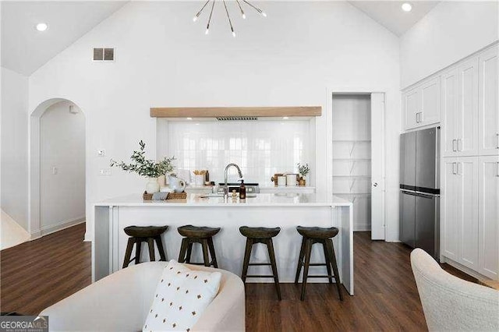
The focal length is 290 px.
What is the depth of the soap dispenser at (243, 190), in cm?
318.0
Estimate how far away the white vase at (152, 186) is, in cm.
318.6
